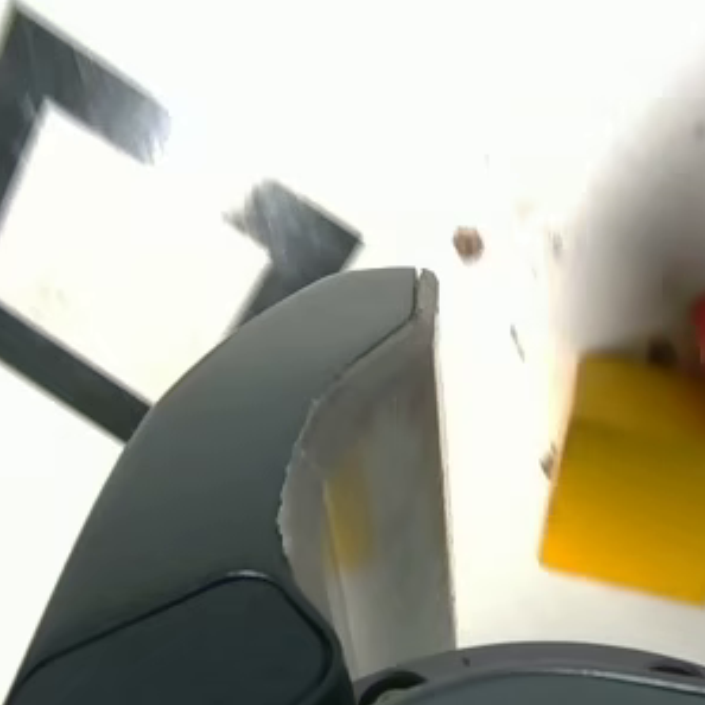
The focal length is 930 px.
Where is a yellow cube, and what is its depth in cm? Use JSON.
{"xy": [653, 471], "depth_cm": 20.4}
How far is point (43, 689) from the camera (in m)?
0.068
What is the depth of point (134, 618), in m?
0.072
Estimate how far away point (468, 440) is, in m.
0.251
